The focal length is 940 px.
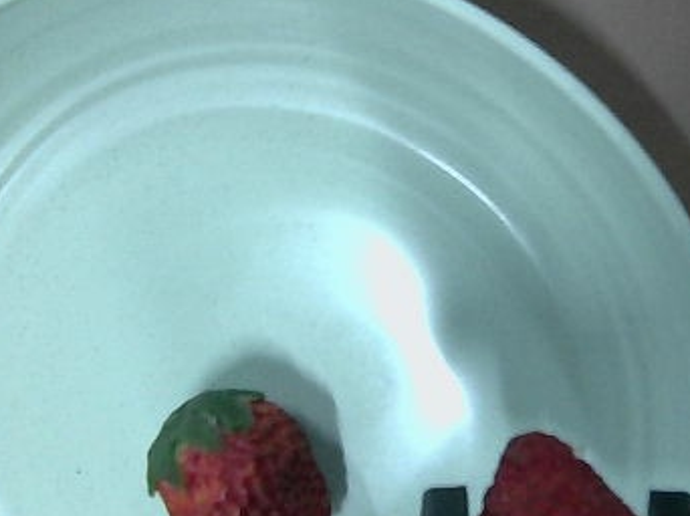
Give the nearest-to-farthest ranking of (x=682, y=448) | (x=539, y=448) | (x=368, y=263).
(x=539, y=448), (x=682, y=448), (x=368, y=263)

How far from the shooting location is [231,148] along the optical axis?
0.657 feet

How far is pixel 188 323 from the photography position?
211 millimetres

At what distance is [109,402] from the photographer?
219mm

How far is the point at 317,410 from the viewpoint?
0.208m

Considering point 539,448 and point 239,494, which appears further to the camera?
point 239,494

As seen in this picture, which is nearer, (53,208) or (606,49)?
(606,49)

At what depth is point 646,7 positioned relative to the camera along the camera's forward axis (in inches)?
7.00

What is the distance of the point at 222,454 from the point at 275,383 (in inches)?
1.13

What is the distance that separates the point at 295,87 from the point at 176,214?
0.039 m

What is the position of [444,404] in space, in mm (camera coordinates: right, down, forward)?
(21, 31, 199)

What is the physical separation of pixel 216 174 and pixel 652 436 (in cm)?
10.5

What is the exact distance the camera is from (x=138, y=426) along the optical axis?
218 mm

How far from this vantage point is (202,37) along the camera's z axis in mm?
190

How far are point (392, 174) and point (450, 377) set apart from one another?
4.5cm

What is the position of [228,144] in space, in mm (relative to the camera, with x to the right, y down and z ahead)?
(-24, -24, 200)

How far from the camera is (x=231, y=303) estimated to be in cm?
20.8

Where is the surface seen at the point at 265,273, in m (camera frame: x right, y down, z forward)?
(-0.017, 0.003, 0.205)

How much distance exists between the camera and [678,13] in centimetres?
17.6

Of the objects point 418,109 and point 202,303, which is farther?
point 202,303

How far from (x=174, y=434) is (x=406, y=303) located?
0.053 metres

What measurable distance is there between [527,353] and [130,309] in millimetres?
88

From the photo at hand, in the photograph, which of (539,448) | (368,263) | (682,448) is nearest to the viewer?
(539,448)
